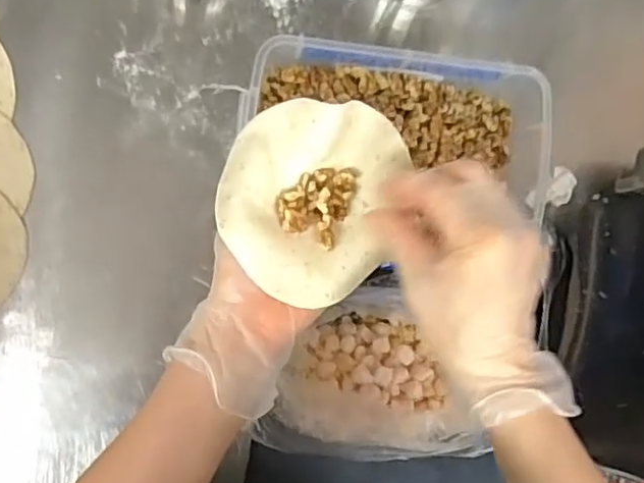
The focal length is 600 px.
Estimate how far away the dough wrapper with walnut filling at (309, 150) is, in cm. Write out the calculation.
Endpoints: (311, 99), (313, 311)
True size ~ 13.4 cm
Apparent size = sqrt((313 - 311)**2 + (311 - 99)**2) = 212 px
Distance from the camera = focal length * true size / apparent size = 600 * 13.4 / 212 = 37.9 cm
